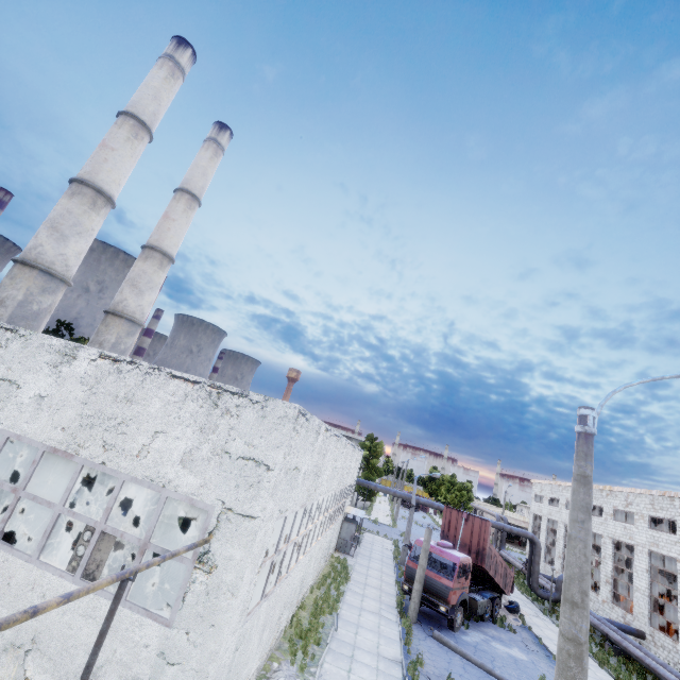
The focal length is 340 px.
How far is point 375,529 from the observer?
40438 millimetres

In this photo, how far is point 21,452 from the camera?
49.9 feet

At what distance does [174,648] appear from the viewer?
718 cm

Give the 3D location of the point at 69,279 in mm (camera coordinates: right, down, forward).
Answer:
(-17037, -3782, 21422)

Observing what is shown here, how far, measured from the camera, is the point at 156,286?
28.2m

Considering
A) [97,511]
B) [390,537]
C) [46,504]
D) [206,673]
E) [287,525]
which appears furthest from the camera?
[390,537]

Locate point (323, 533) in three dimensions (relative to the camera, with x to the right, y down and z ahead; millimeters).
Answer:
(-916, 10782, 18906)

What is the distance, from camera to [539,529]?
47.5 metres

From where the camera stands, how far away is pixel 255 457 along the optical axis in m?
8.34

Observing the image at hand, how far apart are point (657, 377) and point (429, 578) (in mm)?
18093

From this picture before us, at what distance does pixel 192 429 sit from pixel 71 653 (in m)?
5.13

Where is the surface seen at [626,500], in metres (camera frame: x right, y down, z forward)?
(25.45, 14.31, 30.22)

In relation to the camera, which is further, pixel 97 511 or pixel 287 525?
pixel 287 525

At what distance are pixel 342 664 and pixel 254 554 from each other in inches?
351

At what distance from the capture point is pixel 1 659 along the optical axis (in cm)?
753

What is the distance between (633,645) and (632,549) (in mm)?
32350

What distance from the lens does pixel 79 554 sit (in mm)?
8172

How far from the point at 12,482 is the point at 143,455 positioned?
1073 cm

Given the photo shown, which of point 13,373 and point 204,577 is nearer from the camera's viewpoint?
point 204,577

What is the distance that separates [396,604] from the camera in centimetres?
1928

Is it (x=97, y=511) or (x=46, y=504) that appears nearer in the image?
(x=46, y=504)

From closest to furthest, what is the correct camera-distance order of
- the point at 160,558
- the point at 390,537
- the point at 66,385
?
1. the point at 160,558
2. the point at 66,385
3. the point at 390,537

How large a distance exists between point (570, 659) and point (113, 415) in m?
10.6
